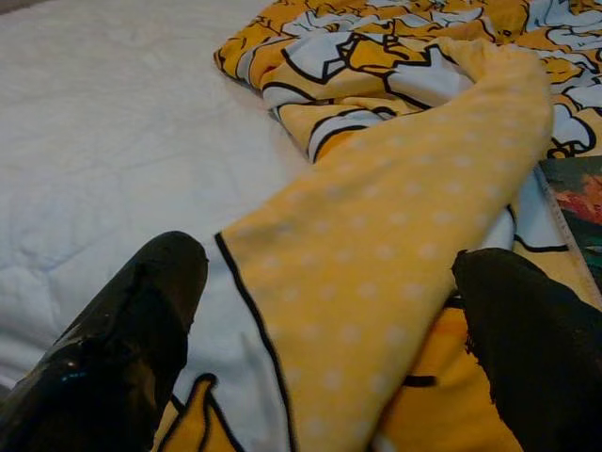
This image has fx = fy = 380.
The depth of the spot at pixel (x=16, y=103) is 538 mm.
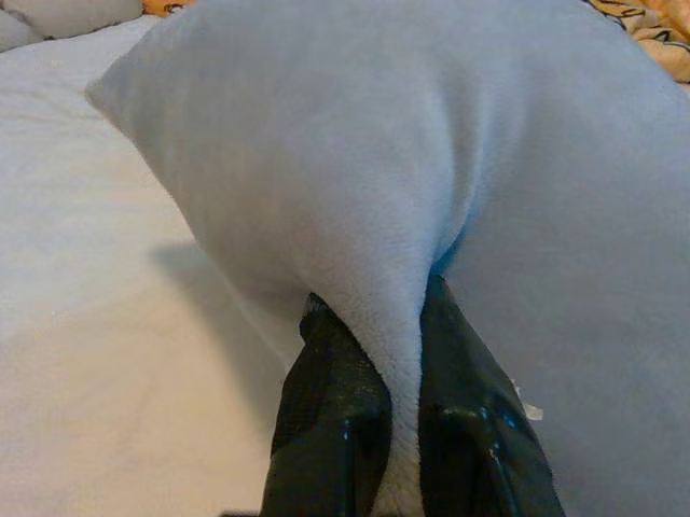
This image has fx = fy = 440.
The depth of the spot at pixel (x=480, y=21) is 116 mm.
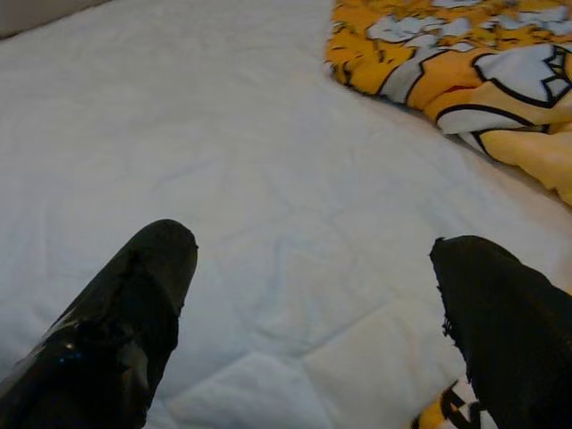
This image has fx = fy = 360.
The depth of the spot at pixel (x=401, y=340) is 242 mm.
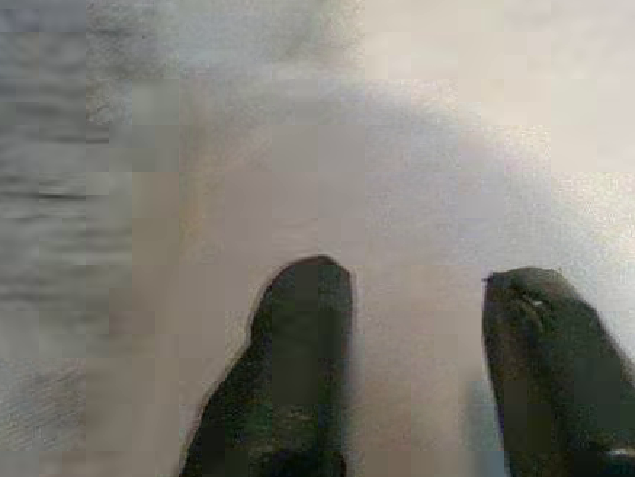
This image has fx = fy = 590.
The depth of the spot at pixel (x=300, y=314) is 77 mm.
